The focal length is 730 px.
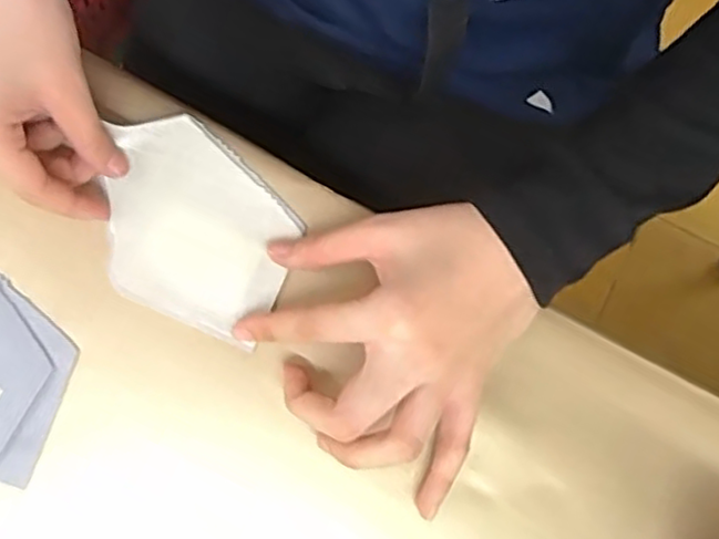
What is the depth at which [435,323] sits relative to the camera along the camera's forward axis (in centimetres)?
33.1

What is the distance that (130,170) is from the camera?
13.80 inches

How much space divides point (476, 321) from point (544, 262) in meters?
0.044

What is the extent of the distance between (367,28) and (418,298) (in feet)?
0.571

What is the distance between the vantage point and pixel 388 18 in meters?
0.397

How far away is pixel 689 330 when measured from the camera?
1.128 m

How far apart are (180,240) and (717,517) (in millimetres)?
286

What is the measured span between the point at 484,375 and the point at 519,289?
4.4cm

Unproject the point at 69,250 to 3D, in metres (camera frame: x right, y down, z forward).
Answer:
(-0.148, -0.010, 0.356)

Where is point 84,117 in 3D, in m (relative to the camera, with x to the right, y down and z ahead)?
(-0.128, -0.070, 0.318)

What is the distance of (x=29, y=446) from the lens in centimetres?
34.0

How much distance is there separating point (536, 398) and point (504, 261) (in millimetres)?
78

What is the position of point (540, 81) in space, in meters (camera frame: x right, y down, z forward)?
(0.105, -0.114, 0.441)

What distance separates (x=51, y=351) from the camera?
344mm

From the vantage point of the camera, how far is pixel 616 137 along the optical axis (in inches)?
13.39

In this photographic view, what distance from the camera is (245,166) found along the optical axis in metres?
0.369

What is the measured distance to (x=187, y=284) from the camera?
0.359 meters
